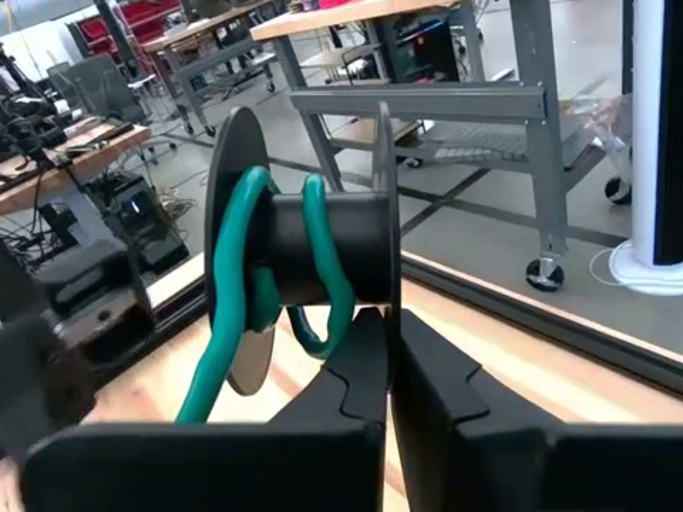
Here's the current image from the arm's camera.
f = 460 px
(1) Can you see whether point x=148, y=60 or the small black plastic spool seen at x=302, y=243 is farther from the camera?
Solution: Point x=148, y=60.
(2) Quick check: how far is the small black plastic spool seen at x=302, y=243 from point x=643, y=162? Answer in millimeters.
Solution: 1486 mm.
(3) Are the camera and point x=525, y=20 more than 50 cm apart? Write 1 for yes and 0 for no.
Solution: 1
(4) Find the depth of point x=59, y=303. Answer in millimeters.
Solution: 182 mm.
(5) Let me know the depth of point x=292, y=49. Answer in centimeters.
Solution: 199.6 cm.
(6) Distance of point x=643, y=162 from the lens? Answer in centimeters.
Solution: 129.3 cm.
